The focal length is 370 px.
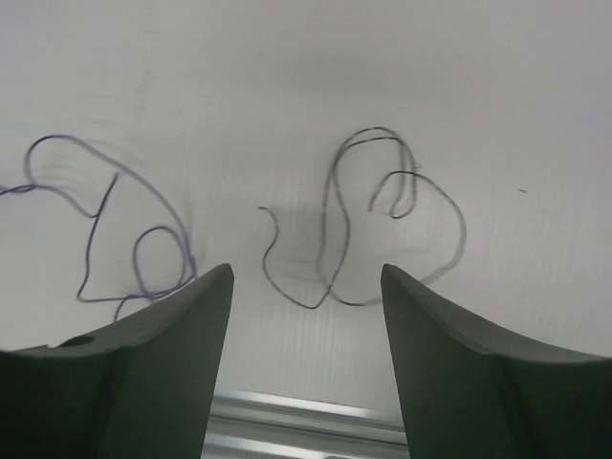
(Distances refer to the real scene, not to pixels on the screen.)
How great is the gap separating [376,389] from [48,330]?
27.6cm

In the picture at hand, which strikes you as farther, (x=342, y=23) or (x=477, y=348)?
(x=342, y=23)

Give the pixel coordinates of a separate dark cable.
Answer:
(326,219)

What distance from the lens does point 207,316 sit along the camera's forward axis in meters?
0.11

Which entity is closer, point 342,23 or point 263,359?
point 342,23

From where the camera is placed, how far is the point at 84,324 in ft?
1.00

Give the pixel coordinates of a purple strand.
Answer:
(144, 190)

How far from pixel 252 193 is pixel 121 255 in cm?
11.9

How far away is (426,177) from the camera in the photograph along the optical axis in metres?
0.28

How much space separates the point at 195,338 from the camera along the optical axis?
10.1cm

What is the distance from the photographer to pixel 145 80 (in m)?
0.29

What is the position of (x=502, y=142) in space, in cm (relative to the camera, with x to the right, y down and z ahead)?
(14.7, -6.4, 28.1)

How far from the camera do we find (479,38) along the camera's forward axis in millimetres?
276

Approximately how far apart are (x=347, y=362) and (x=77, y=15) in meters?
0.34

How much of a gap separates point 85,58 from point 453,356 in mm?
336

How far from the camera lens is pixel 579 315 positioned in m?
0.29

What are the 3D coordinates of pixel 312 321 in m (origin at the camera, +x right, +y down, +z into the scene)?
(0.004, 0.074, 0.296)

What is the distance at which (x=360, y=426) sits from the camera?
0.30m
